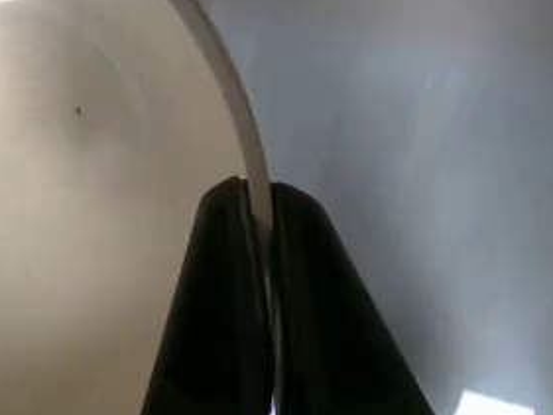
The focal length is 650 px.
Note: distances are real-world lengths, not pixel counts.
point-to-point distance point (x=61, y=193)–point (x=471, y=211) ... 485 millimetres.
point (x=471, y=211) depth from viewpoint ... 603 millimetres.
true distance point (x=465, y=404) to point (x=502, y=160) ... 227 millimetres.
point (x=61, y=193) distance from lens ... 178 millimetres.
